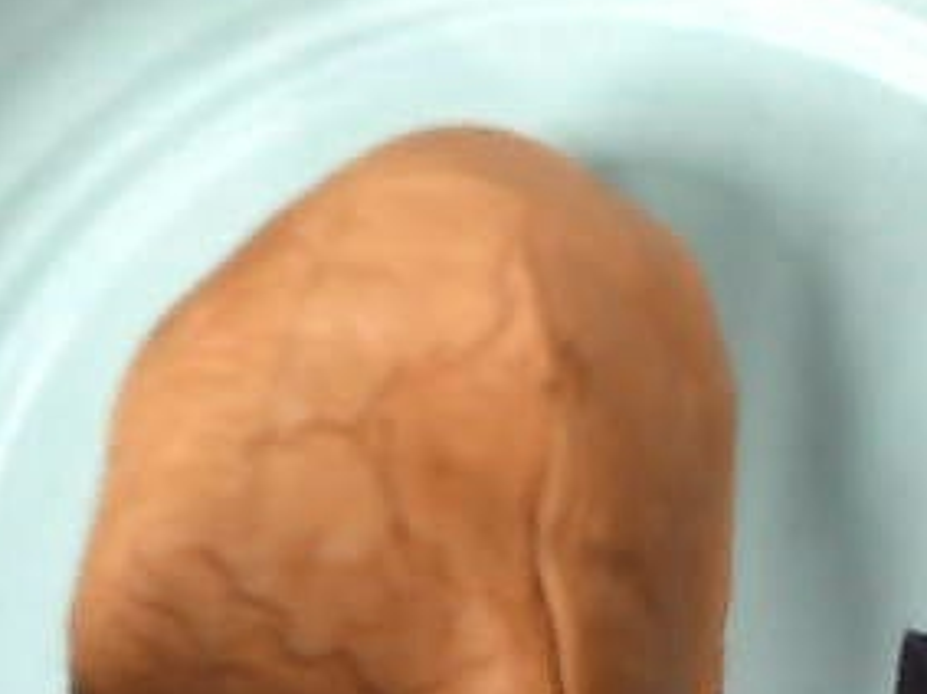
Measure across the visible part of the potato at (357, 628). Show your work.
Physical span ≈ 5.4 cm
Opposite edges: (73, 621), (718, 639)
Apparent span = sqrt((718 - 73)^2 + (639 - 621)^2) = 645 px
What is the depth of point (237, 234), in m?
0.172
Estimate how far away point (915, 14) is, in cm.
15.2
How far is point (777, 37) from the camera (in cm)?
15.8
